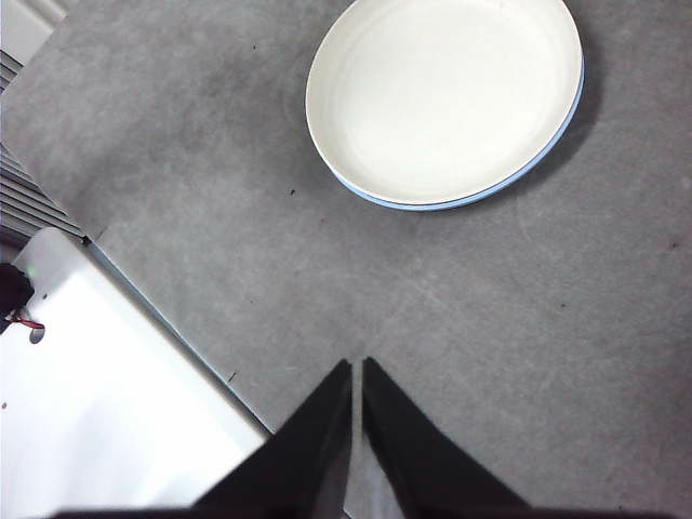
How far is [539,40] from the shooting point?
36.2 cm

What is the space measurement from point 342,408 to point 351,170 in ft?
0.991

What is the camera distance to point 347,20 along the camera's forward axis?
414 millimetres

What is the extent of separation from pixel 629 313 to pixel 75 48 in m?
0.680

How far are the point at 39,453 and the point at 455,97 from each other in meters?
0.453

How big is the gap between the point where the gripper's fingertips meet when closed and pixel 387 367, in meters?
0.218

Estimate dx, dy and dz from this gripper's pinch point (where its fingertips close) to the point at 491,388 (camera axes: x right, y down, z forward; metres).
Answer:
(0.085, 0.052, 0.183)

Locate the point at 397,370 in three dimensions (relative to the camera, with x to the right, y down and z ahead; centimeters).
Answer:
(2.9, 7.7, 33.2)

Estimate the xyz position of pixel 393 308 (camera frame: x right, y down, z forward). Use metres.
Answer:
(0.027, 0.036, 0.348)

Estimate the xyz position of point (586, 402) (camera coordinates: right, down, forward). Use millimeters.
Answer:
(135, 84, 285)

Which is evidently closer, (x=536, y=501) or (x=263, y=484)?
(x=263, y=484)

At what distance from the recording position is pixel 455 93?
38.2cm

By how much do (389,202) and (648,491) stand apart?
0.232 m

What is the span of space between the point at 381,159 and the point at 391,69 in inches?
3.34

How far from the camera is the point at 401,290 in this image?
1.150ft

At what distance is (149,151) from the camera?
1.637ft

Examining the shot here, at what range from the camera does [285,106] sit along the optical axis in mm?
454

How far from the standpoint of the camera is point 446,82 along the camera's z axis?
1.274 ft

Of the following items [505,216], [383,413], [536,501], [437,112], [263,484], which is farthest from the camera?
[437,112]

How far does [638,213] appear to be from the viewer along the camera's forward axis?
1.010ft

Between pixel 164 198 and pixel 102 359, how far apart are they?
0.512 ft

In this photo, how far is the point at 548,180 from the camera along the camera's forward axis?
338 mm

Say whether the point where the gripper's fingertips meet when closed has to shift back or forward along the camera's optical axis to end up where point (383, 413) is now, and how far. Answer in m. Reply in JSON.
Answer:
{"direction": "back", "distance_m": 0.031}

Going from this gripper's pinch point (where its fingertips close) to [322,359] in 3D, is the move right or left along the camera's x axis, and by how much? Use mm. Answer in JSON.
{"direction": "left", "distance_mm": 24}

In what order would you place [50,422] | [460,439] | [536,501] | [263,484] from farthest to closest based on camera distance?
[50,422] > [460,439] > [536,501] > [263,484]

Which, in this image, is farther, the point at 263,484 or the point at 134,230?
the point at 134,230

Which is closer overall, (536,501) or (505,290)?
(536,501)
